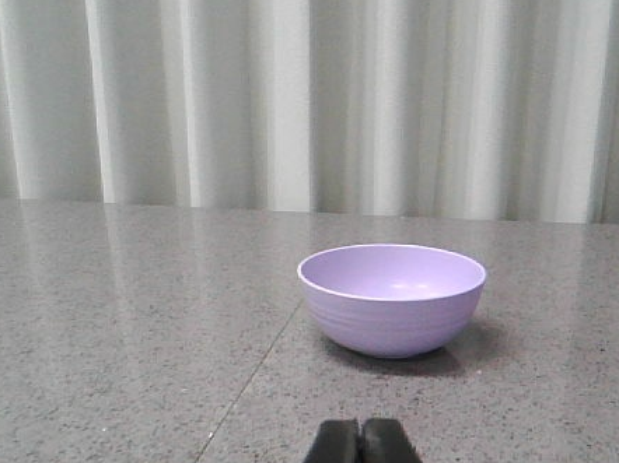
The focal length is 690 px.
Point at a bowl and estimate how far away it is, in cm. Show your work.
Pixel: (388, 301)
Edge pixels: (305, 300), (478, 300)
Apparent size = 478 - 305 = 173 px
Real size ≈ 11.5 cm
Depth = focal length · real size / apparent size = 690 · 11.5 / 173 = 45.9 cm
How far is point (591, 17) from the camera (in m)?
0.822
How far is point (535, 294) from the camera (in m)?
0.620
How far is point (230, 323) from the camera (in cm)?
54.6
